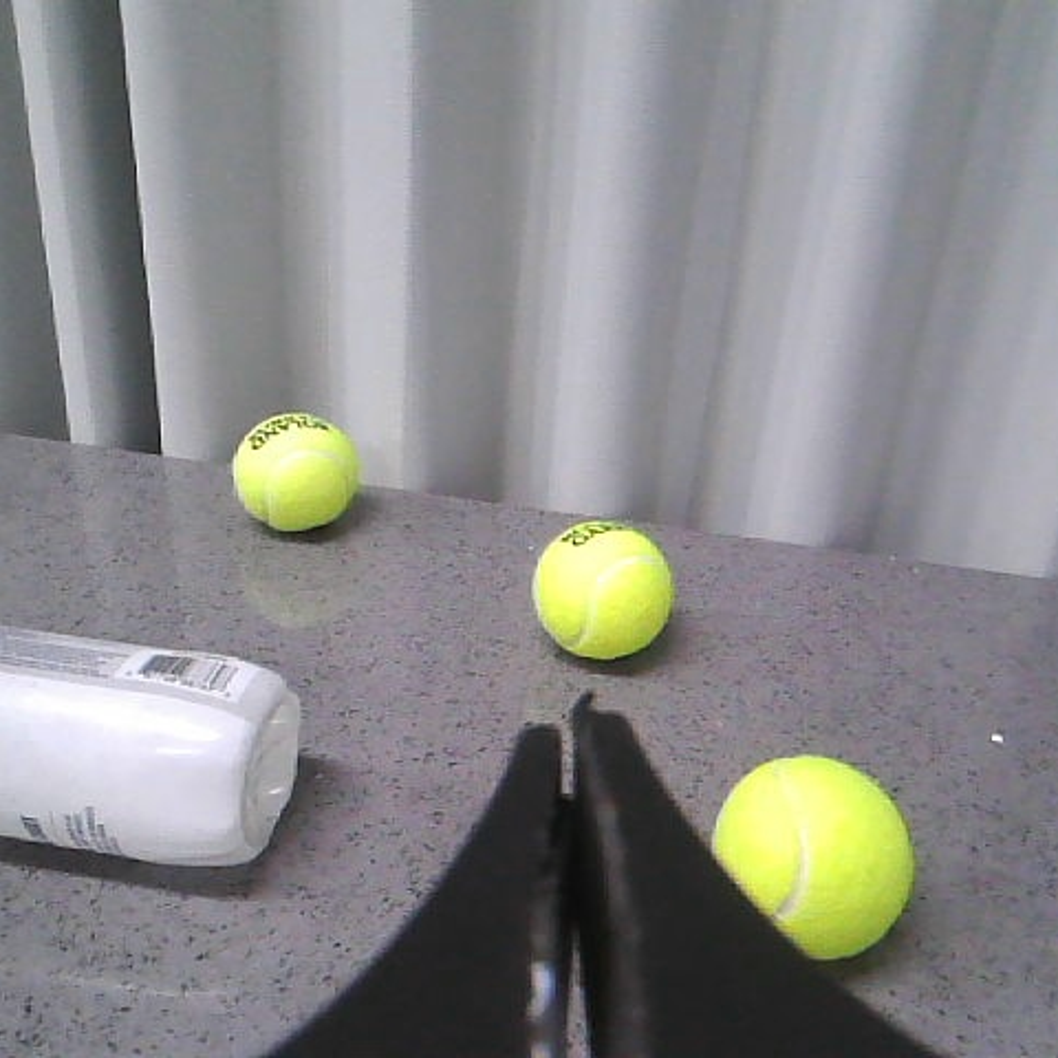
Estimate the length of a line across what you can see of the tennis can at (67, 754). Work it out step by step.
Actual size ≈ 7.1 cm
Endpoints: (55, 845), (84, 638)
Size in pixels = sqrt((84 - 55)^2 + (845 - 638)^2) = 209 px
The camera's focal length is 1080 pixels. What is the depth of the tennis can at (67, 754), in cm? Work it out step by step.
Distance from the camera = focal length * actual size / size in pixels = 1080 * 7.1 / 209 = 36.7 cm
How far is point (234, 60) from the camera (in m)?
0.612
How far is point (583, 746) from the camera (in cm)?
10.6
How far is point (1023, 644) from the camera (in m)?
0.577
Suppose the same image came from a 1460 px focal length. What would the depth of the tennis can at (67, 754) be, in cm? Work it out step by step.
Distance from the camera = focal length * actual size / size in pixels = 1460 * 7.1 / 209 = 49.6 cm
